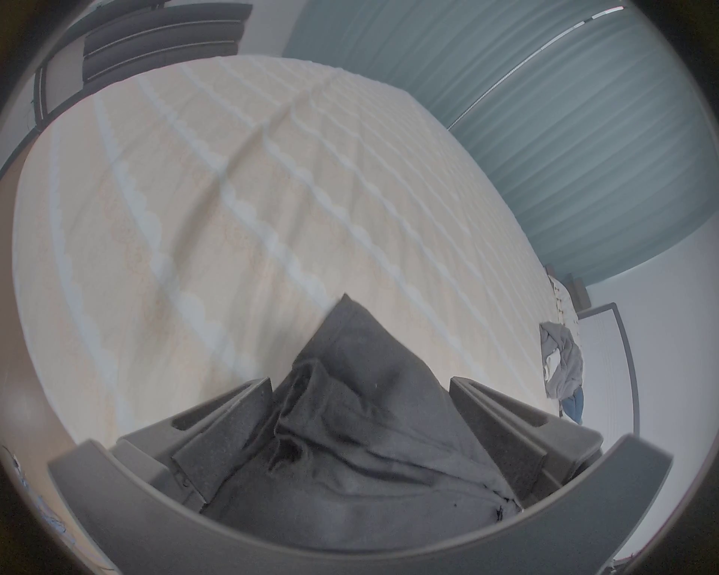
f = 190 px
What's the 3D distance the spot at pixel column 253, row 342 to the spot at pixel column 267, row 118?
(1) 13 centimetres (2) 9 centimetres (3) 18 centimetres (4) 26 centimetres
4

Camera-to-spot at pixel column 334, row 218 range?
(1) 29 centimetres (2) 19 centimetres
2

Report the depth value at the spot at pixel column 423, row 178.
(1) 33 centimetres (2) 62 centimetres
1

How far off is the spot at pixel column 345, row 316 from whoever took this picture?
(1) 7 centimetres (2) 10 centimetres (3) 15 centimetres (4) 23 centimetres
3

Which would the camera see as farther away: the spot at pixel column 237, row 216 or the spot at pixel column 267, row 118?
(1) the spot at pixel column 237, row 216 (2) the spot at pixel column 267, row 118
2

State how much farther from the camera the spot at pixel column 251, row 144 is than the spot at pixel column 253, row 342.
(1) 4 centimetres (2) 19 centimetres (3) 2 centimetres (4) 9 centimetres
1

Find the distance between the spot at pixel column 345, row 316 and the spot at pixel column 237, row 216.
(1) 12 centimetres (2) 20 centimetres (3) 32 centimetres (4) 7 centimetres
1

